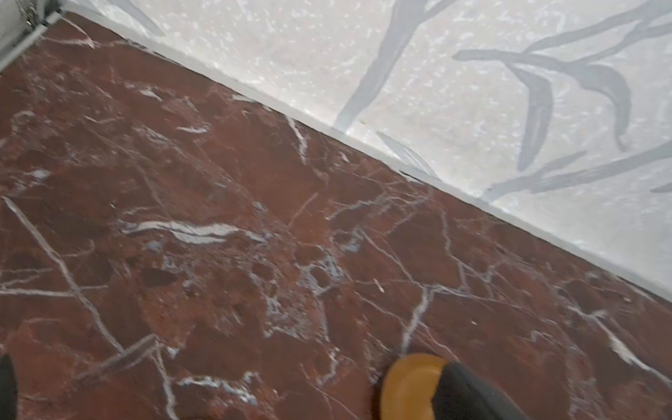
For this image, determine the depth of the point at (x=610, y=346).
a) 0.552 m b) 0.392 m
a
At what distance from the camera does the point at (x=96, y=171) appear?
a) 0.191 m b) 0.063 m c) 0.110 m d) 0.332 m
d
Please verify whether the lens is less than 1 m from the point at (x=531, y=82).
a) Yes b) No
a
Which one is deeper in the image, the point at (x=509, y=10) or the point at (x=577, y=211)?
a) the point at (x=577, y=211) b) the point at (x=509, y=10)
a
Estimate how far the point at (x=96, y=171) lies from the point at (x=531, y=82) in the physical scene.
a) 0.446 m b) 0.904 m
a
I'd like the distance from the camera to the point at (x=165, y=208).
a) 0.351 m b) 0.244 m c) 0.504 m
a
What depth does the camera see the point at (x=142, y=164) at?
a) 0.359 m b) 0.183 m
a
